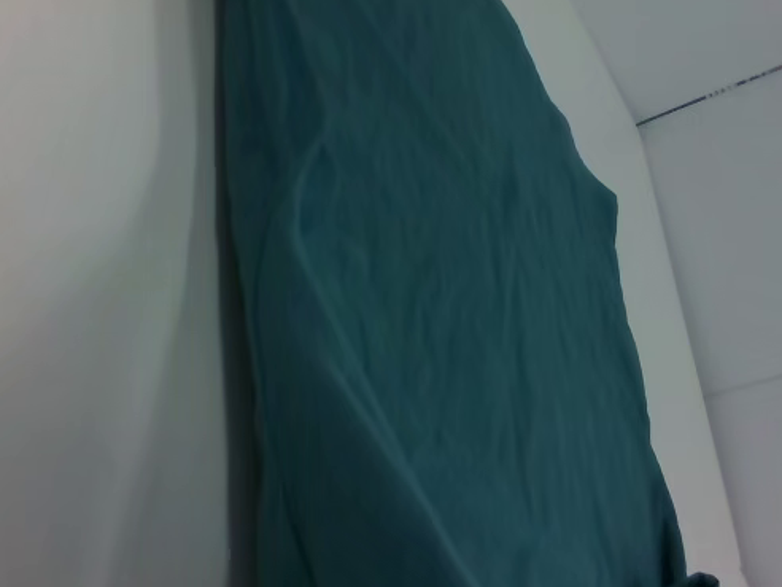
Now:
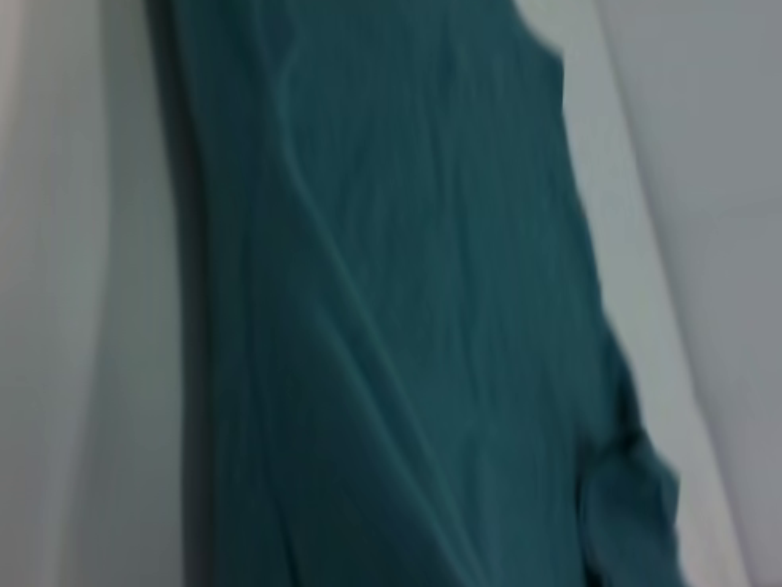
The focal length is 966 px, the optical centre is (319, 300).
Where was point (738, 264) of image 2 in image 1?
out of view
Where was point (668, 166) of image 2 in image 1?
[716, 323]
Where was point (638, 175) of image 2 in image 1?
[685, 330]
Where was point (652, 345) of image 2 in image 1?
[701, 507]
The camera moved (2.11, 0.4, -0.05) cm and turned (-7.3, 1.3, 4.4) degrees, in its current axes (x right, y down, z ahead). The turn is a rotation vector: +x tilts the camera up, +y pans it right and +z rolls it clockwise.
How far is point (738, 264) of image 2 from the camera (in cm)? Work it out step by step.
Match in image 1: out of view, so can't triangulate
Depth by eye ≈ 92.3 cm
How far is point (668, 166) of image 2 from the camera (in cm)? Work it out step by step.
Match in image 1: (716, 323)
Lens distortion: small
Corrected for the turn = (716, 323) rotated by (7.3, -1.3, -4.4) degrees = (689, 170)
Shift in x = 689 − 668 = 21 px
Pixels from centre = 689 − 319 = 370 px
Depth = (focal length × move right − pixels from centre × move ahead) / shift = (966 × 2.11 − 370 × (-0.05)) / 21 = (2038.26 − (-18.5)) / 21 = 2056.76 / 21 = 97.9 cm
